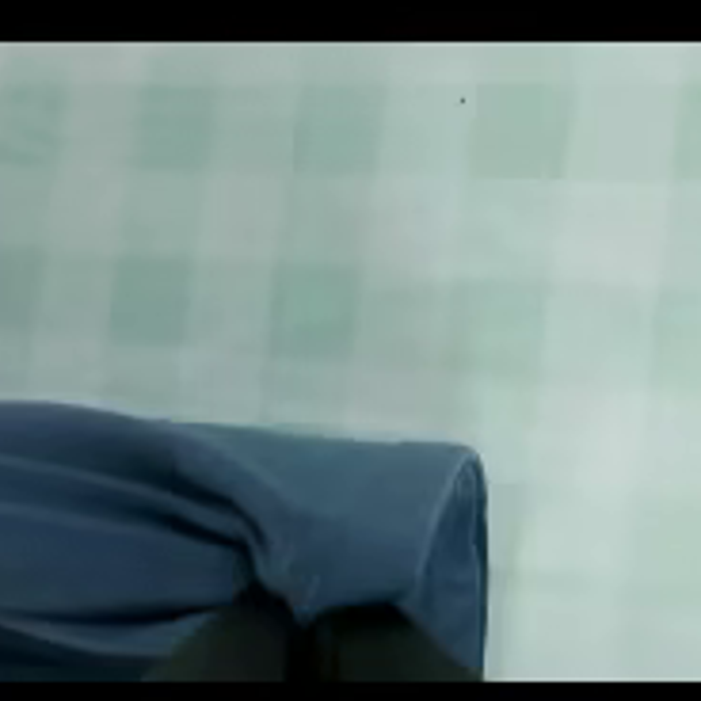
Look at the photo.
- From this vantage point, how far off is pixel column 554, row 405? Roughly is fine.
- 37cm.
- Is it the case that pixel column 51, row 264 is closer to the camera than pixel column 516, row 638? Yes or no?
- No.
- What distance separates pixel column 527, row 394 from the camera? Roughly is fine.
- 37cm.
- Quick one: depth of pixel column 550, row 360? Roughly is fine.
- 37cm.
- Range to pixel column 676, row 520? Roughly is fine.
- 35cm.
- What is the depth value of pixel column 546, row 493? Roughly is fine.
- 36cm.
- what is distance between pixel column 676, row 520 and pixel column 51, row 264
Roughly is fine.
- 30cm.
